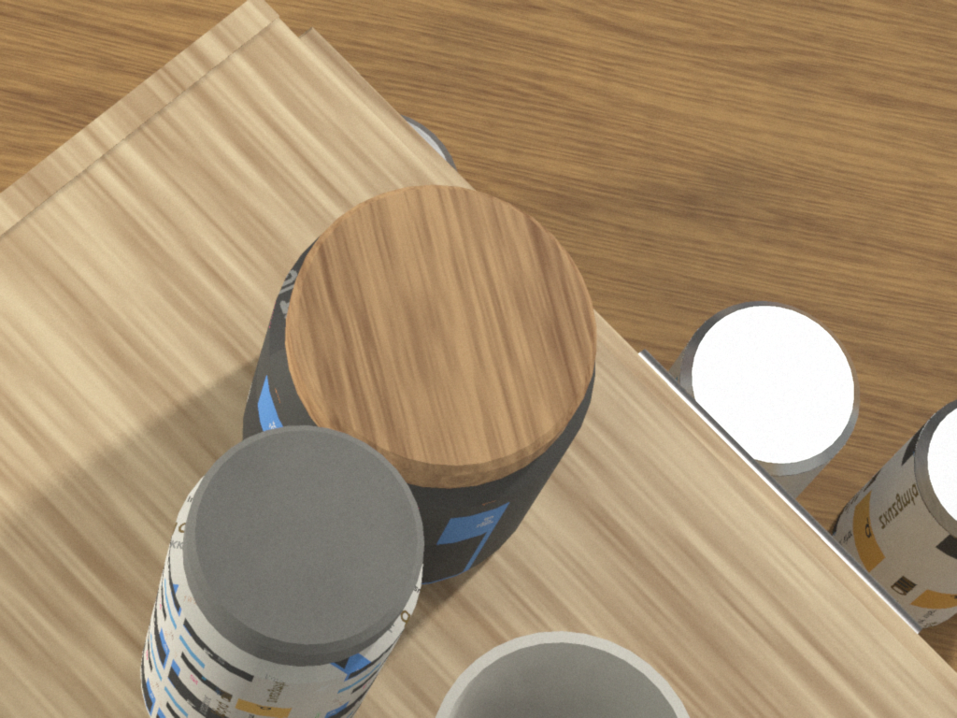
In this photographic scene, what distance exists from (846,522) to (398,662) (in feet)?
1.371

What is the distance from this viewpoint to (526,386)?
2.387 feet

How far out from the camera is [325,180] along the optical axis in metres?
0.848

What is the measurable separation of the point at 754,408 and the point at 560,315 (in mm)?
370

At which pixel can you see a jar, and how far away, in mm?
(284, 581), 656 mm

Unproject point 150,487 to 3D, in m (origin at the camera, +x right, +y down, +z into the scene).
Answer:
(-0.095, 0.037, 0.804)

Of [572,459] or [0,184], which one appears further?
[0,184]

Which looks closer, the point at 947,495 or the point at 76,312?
the point at 76,312

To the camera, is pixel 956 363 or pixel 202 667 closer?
pixel 202 667

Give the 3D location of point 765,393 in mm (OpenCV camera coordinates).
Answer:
(114, 13, 1098)

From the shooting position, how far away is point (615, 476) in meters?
0.830

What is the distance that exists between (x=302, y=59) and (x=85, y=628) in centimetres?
19.4

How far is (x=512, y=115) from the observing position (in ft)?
4.086

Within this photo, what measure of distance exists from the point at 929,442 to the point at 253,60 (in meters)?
0.361

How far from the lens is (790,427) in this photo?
43.07 inches

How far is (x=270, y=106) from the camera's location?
85.4 cm

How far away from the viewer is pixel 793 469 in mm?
1091

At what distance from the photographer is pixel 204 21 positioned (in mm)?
1235
